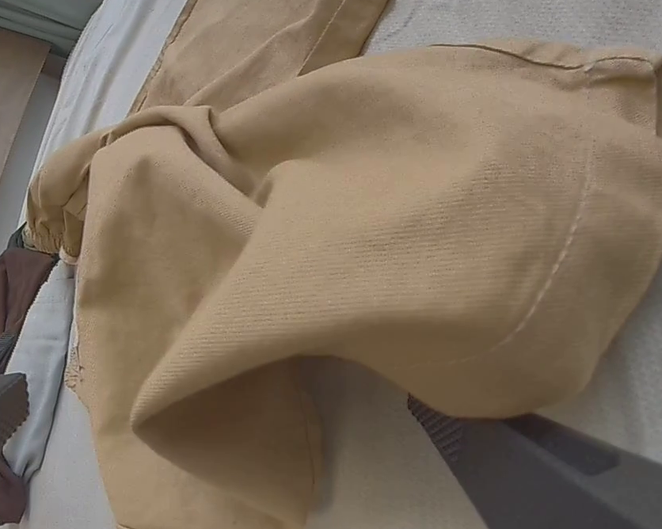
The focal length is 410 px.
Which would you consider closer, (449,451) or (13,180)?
(449,451)

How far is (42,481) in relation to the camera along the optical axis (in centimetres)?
35.5

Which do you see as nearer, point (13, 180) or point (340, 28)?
point (340, 28)

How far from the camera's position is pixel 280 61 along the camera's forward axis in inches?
7.16

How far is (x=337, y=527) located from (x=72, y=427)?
0.30 metres

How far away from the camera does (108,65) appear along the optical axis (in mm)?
538

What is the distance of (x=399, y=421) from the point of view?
13.3 cm

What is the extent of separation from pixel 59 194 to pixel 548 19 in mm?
326

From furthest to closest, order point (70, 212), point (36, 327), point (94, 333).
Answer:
point (36, 327) → point (70, 212) → point (94, 333)

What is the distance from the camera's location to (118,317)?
0.14 meters

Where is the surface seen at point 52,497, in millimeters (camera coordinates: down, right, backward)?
(243, -247, -320)

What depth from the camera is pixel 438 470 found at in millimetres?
121

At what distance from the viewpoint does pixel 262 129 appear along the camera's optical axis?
0.410ft

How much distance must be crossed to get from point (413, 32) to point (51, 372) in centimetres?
45.4

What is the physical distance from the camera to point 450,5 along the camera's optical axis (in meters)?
0.14

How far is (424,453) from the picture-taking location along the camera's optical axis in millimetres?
125

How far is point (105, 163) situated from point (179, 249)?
0.177 feet

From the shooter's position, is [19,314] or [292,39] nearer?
[292,39]

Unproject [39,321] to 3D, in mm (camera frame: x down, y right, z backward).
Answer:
(78, -315, -384)

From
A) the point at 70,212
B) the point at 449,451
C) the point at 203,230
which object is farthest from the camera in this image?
the point at 70,212

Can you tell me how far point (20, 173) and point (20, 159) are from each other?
5.0 cm

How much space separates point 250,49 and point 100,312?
0.18 meters

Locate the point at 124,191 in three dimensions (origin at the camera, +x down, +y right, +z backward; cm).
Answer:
(-2.5, -7.3, -13.2)
